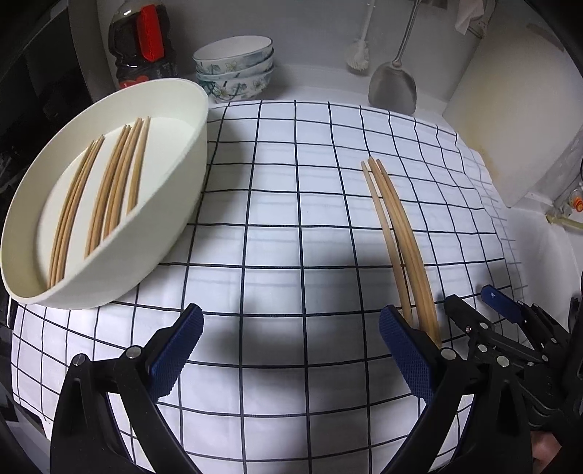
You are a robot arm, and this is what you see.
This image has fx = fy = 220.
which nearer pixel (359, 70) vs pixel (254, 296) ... Pixel (254, 296)
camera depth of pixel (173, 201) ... 13.1cm
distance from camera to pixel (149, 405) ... 4.0cm
